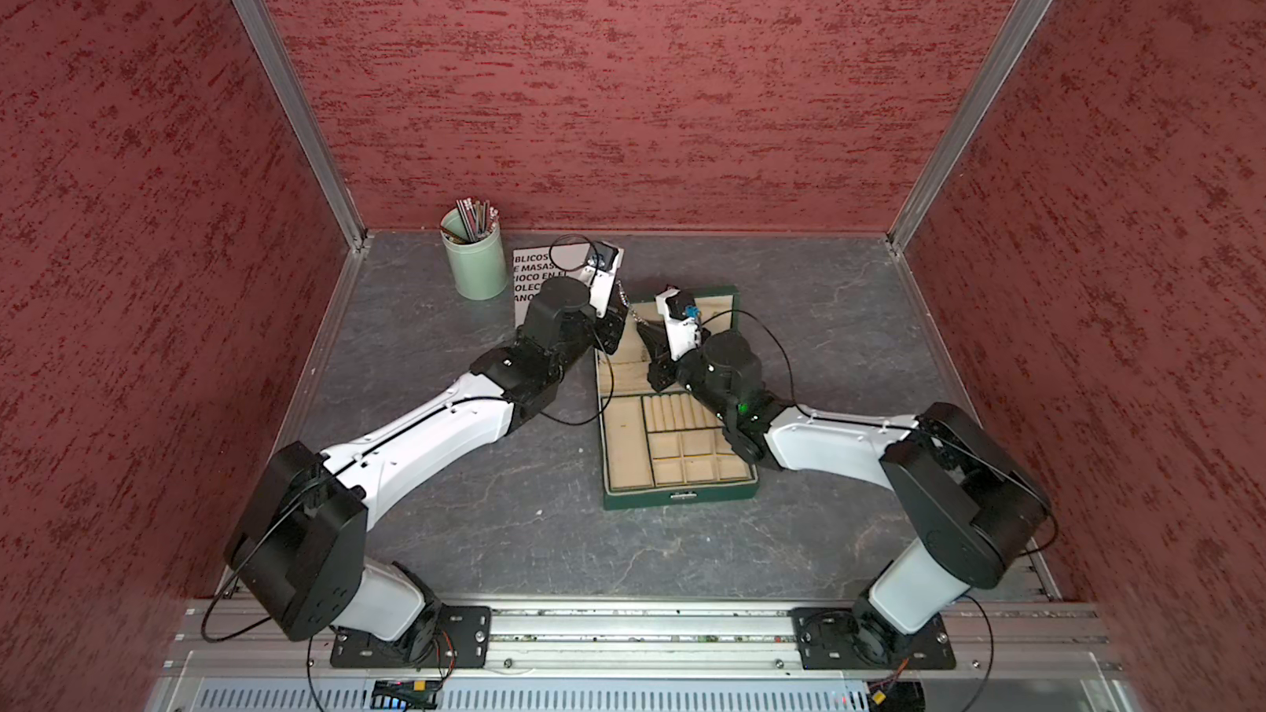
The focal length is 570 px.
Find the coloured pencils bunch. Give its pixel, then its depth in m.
(476, 219), 1.063 m
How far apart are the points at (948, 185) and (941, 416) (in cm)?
77.5
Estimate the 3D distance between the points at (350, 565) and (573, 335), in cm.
29.9
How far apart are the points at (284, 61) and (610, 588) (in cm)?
97.5
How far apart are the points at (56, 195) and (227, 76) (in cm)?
34.8
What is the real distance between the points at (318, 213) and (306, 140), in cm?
14.4
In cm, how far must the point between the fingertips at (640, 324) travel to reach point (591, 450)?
22.7
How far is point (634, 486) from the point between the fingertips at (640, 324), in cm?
23.8
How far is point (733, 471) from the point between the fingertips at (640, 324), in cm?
25.8
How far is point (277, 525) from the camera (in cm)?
46.1
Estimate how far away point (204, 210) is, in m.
0.809
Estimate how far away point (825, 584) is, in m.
0.805
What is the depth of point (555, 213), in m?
1.232
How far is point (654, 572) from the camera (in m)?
0.811
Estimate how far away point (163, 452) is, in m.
0.730
